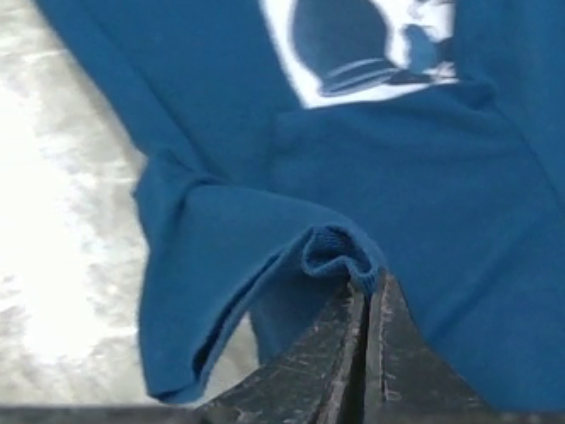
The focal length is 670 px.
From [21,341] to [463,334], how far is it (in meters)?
0.22

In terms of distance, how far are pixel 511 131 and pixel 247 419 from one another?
0.33 m

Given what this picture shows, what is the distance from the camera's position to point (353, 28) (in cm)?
38.8

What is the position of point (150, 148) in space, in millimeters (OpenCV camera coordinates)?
(-67, -33, 366)

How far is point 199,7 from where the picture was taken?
1.284 ft

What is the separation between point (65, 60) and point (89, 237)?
0.10 m

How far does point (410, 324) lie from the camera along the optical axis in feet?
0.36

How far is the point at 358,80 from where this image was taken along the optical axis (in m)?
0.38

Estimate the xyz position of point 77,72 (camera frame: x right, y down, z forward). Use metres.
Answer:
(-0.110, -0.076, 0.386)

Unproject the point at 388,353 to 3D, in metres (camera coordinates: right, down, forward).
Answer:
(0.015, 0.020, 0.096)

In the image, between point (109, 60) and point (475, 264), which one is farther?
point (109, 60)

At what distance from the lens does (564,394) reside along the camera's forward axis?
332 mm

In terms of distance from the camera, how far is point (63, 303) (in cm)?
35.8

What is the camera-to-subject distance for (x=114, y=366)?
35.0 cm

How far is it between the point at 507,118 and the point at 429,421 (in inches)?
14.19

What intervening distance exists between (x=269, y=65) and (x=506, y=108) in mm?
136

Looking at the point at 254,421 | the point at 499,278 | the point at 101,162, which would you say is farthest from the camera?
the point at 101,162

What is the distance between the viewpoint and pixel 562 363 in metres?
0.34

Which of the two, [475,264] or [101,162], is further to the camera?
[101,162]

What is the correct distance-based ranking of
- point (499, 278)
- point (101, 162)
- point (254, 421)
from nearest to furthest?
point (254, 421)
point (499, 278)
point (101, 162)

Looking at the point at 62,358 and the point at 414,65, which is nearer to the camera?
the point at 62,358

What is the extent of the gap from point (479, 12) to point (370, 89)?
8.1 cm

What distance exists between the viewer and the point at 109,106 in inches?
14.70
